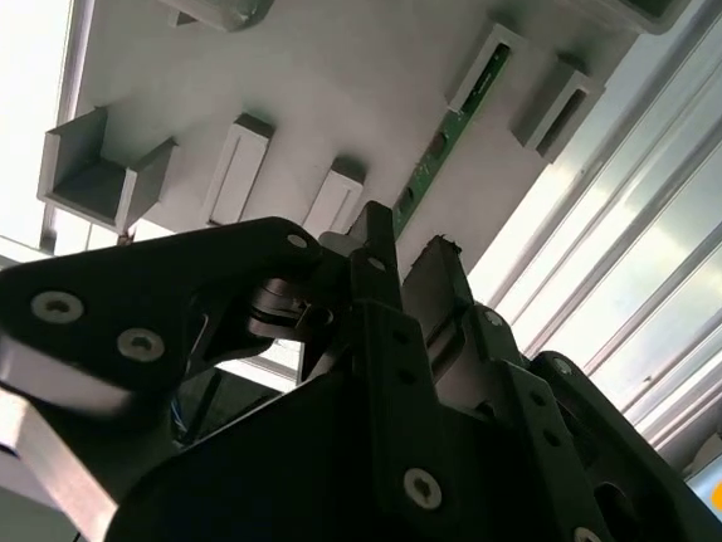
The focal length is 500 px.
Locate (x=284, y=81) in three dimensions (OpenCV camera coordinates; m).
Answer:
(-0.033, -0.083, 0.218)

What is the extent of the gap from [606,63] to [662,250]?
106mm

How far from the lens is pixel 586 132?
0.749 ft

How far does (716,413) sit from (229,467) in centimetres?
35.3

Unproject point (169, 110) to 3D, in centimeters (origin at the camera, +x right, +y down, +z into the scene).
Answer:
(-8.8, -7.4, 22.9)

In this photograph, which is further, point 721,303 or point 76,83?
point 721,303

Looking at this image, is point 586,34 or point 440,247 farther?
point 586,34

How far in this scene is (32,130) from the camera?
9.71 inches

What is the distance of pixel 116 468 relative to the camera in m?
0.063

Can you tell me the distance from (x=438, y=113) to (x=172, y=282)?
16.9 cm

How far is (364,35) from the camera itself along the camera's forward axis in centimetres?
20.7

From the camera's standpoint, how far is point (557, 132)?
0.203m

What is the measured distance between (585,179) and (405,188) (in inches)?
3.49

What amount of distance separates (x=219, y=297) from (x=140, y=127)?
0.581 feet

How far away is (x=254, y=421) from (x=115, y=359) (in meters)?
0.021

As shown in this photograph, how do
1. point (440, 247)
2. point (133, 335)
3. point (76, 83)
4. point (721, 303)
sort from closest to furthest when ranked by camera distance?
point (133, 335)
point (440, 247)
point (76, 83)
point (721, 303)

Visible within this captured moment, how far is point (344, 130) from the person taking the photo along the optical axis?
228 mm

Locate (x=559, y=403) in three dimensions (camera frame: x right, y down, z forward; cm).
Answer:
(4.4, 3.0, 11.0)

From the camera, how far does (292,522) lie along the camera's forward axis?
0.060 m

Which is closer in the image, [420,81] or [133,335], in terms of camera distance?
[133,335]

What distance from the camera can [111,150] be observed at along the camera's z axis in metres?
0.242

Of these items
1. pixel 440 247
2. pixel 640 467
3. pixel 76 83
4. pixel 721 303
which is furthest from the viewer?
pixel 721 303

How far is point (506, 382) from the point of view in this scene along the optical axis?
94 mm
